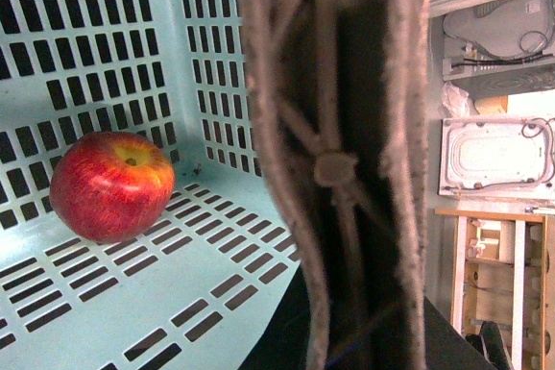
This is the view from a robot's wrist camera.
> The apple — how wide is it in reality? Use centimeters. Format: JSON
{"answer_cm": 7.2}
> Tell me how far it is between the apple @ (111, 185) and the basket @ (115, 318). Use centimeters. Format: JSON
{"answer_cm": 8.2}
